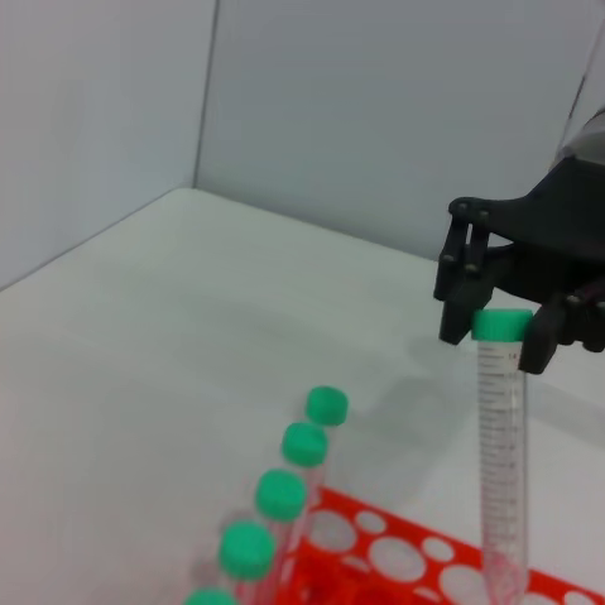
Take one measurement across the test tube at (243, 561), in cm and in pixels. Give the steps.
True size ≈ 2.0 cm
Edges: (219, 553), (270, 570)
Size in the image = √((270 - 219)² + (570 - 553)²) = 54 px
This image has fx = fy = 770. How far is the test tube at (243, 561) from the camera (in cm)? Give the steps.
Depth = focal length × true size / size in the image = 770 × 2.0 / 54 = 28.5 cm
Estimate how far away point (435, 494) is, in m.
0.508
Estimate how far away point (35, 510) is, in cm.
42.9
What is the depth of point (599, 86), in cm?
74.8
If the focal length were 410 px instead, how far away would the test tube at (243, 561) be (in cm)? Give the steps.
Depth = focal length × true size / size in the image = 410 × 2.0 / 54 = 15.2 cm
